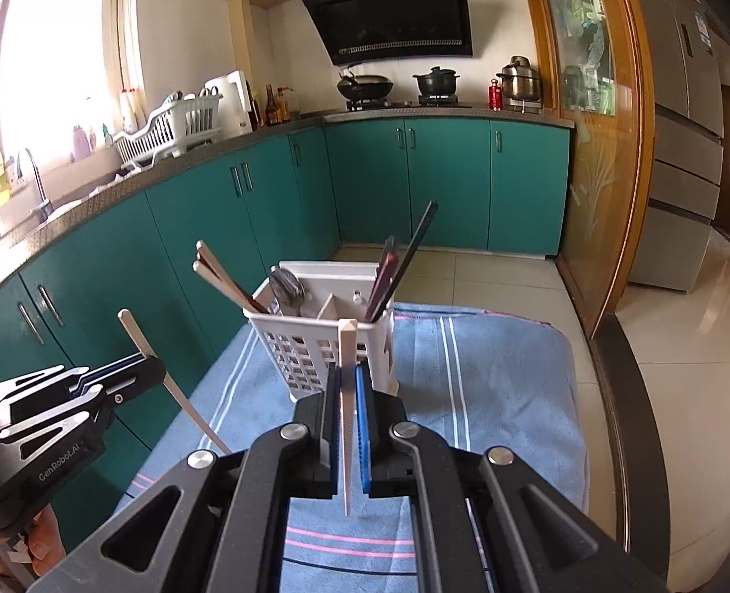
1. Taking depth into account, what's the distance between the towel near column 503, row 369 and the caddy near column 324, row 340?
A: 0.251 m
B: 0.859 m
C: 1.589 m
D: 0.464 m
A
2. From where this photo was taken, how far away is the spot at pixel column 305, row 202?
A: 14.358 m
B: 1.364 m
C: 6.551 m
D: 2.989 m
B
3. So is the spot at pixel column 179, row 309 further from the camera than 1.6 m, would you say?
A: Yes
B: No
B
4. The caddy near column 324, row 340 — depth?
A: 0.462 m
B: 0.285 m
B
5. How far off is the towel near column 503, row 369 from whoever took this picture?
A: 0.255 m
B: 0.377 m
B
